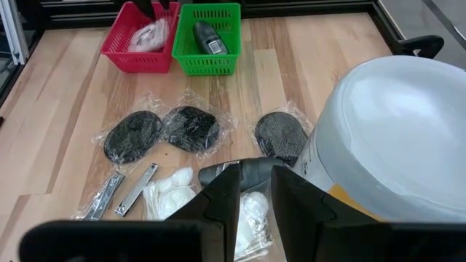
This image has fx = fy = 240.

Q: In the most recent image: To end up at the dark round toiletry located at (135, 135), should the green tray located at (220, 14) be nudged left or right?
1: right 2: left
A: 2: left
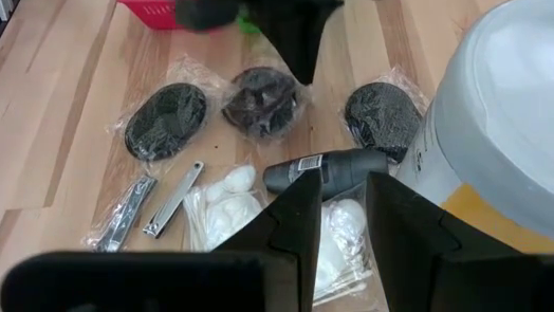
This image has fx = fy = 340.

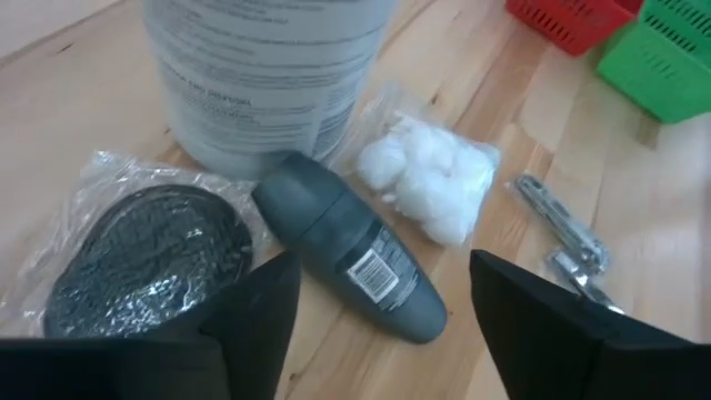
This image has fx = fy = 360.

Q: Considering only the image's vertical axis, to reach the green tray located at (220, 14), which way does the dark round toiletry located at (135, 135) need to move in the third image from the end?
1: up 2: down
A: 1: up
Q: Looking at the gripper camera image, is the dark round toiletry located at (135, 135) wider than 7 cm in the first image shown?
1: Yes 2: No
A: 1: Yes
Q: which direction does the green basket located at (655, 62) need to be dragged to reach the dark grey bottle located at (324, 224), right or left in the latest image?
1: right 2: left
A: 2: left
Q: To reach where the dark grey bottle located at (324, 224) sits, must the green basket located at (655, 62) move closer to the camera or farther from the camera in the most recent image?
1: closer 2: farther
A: 1: closer
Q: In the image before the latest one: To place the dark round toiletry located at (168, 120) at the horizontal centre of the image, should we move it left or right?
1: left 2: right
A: 2: right
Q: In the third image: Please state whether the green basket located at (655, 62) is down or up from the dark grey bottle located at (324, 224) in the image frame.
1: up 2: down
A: 1: up
